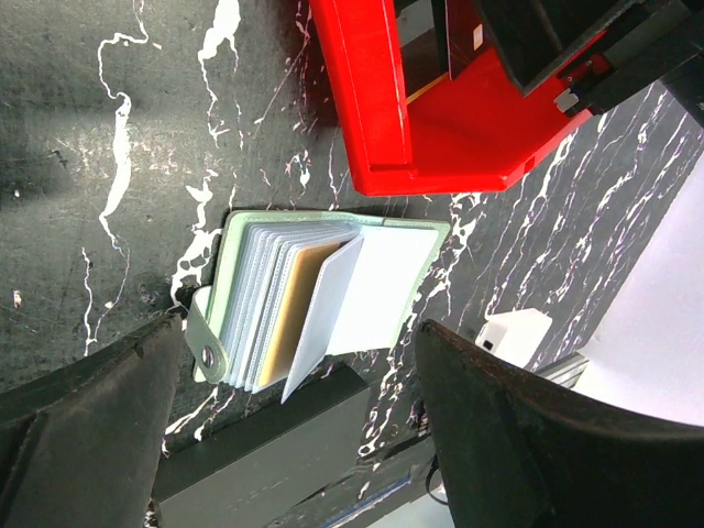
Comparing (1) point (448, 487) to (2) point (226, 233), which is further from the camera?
(2) point (226, 233)

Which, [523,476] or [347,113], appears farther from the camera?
[347,113]

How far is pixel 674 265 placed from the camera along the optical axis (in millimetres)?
732

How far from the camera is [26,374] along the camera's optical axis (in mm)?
192

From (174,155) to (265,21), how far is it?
2.57 inches

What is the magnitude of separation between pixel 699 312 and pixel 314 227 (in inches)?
27.49

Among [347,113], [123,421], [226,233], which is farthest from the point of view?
[226,233]

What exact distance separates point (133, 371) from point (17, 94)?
10.8 cm

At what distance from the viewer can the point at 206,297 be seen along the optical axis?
0.235 metres

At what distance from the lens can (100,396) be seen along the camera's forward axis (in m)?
0.086

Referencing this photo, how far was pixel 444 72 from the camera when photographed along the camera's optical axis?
0.249 m

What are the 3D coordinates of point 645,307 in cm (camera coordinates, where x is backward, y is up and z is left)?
(-76.5, -6.6, -44.4)

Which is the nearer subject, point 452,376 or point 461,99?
point 452,376

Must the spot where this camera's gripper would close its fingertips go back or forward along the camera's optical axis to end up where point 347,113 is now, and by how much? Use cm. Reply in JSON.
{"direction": "forward", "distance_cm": 4.6}

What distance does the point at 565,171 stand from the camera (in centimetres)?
43.5

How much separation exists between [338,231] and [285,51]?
3.69 inches

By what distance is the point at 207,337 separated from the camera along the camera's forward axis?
0.674ft

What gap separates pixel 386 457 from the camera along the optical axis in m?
0.506

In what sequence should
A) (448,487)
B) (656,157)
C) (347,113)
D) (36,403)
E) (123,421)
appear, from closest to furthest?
(36,403), (123,421), (448,487), (347,113), (656,157)

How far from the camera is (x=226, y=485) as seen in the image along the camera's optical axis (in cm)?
28.9

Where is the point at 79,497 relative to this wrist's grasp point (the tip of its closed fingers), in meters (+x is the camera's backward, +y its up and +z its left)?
(0.070, -0.022, 0.030)

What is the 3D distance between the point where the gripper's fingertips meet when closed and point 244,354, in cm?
11.0

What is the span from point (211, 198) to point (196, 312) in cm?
5.3

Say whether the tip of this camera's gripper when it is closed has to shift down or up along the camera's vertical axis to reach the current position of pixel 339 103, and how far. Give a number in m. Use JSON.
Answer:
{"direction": "up", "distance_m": 0.084}

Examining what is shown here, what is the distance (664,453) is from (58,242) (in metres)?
0.194

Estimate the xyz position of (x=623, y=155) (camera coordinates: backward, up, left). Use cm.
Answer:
(-50.6, 10.9, -27.2)

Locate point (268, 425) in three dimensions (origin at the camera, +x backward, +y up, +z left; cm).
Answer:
(-30.6, -10.6, 5.5)
